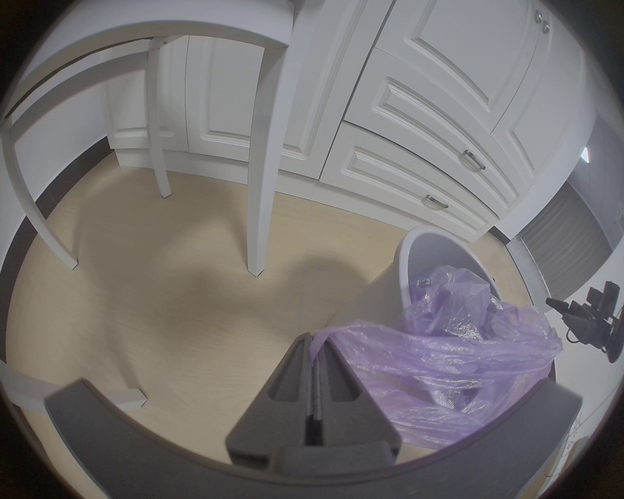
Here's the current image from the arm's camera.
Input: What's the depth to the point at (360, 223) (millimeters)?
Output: 544 millimeters.
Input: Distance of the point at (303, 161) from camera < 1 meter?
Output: Yes.
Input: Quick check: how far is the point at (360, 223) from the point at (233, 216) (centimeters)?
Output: 38.9 centimeters.
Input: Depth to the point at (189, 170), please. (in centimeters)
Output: 44.4 centimeters.
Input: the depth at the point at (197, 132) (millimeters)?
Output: 343 millimeters.
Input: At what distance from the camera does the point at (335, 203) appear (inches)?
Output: 21.3 inches.
